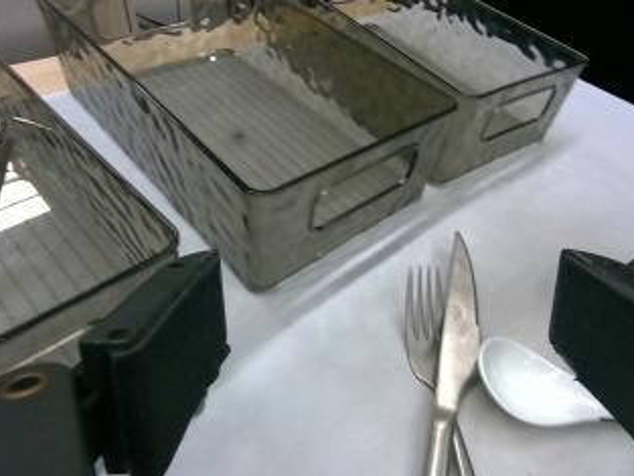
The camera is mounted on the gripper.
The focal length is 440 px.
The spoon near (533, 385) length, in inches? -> Roughly 2.5 in.
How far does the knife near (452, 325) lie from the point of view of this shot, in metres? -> Roughly 0.237 m.
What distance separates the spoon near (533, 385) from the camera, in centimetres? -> Roughly 23.0 cm.
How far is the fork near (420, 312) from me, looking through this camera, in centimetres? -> Roughly 25.3 cm.
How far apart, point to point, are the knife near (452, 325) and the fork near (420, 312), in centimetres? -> Roughly 2.2 cm.
